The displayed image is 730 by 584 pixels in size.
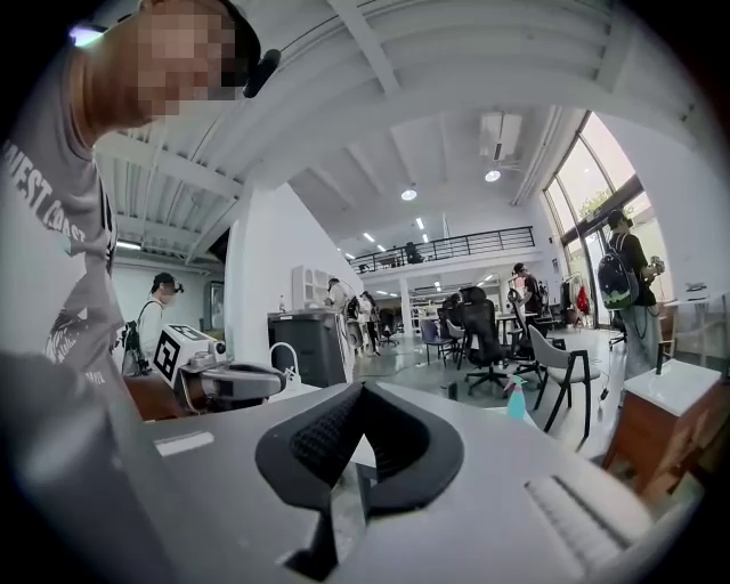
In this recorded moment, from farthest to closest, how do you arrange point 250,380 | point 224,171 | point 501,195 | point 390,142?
point 501,195, point 390,142, point 224,171, point 250,380

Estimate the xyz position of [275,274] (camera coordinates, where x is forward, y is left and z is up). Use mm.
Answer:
(2466, 1374, 336)

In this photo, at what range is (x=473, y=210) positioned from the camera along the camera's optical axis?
570.7 cm

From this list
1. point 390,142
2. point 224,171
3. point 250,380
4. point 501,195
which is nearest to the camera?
point 250,380

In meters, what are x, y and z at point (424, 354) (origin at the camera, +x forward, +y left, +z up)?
(3.656, -1.363, -1.315)

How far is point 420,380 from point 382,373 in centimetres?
68.2

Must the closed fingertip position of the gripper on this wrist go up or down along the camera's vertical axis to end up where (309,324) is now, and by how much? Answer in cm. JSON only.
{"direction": "down", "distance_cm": 18.9}

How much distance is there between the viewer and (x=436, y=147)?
4.22 m

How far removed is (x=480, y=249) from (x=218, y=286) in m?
7.82

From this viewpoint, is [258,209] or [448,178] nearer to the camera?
[258,209]

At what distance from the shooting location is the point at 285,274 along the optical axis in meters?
2.69

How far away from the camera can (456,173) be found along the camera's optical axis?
16.896 feet

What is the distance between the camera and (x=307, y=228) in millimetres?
3430

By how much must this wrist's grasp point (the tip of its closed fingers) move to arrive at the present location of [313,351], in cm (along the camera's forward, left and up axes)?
(127.0, 42.6, -41.7)

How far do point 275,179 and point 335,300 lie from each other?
1896mm

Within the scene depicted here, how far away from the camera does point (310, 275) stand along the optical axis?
2.98m

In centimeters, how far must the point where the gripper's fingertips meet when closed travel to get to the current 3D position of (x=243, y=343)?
149.0

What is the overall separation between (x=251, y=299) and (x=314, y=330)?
1.957ft

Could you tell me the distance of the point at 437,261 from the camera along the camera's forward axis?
609.1cm

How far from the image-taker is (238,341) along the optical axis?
1.23 m

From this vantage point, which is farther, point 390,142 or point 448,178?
point 448,178

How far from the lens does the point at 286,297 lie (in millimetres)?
2687

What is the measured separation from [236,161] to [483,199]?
305.71 inches

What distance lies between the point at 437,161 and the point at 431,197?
163.7 cm

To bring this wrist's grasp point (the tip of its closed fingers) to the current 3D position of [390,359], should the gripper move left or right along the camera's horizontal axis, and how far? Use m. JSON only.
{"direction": "right", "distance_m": 0.561}

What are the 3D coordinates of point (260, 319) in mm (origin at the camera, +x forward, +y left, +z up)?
(1354, 903, -208)

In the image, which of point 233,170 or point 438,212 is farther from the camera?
point 438,212
